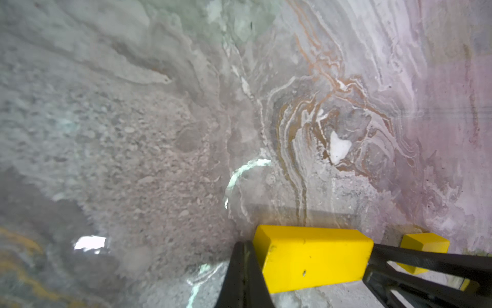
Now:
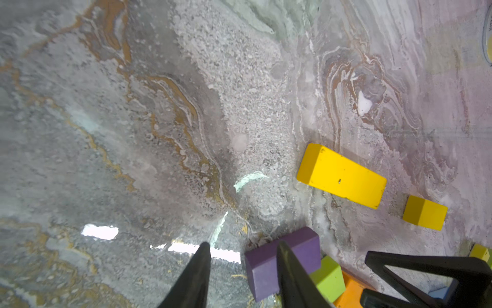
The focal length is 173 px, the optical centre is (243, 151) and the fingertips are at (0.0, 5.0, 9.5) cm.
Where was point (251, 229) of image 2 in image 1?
out of view
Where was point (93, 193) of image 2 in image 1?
out of view
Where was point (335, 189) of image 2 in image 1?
[299, 283]
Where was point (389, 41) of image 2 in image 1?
[373, 52]
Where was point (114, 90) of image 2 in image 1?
out of view
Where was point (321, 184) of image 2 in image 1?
[278, 287]
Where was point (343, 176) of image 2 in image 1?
[309, 265]
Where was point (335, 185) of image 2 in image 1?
[299, 279]
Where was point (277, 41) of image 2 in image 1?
[179, 94]
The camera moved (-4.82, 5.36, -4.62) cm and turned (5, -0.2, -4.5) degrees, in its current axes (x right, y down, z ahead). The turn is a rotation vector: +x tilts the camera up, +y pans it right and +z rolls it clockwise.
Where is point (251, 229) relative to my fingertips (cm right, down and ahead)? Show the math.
Same point in image 1: out of view, so can't triangulate
Estimated depth ≈ 13.2 cm
Right of the camera ≈ 0.6 cm
Down from the camera ≈ 5.6 cm
Offset = (right, down, depth) - fingertips = (0.6, 5.6, 13.2) - (0.0, 5.0, 9.5) = (0.6, 0.6, 3.7) cm
Is that point where the fingertips would close? no
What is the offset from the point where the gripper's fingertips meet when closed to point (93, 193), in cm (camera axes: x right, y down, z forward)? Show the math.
Same point in image 1: out of view, so can't triangulate
Estimated depth ≈ 9.3 cm
Right of the camera ≈ -8.1 cm
Down from the camera ≈ 2.1 cm
Offset = (right, down, depth) - fingertips = (-8.1, 2.1, 9.3) - (0.0, 5.0, 9.5) = (-8.1, -2.9, -0.2) cm
Is that point where the fingertips would close? no
